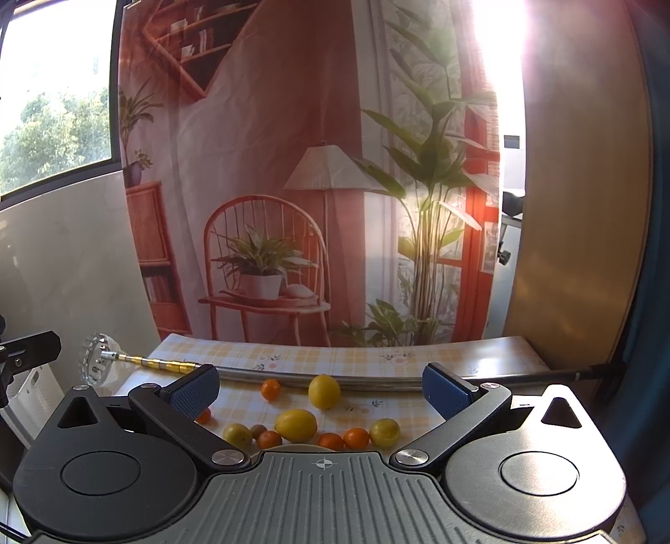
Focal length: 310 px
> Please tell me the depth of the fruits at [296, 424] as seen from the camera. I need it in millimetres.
437 millimetres
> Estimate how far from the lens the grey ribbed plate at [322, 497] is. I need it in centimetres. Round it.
5 centimetres
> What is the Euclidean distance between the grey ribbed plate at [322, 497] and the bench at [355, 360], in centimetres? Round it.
62 centimetres
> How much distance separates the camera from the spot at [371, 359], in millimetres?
653 millimetres
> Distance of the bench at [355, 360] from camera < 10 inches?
nope
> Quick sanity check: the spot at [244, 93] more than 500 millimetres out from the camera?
yep
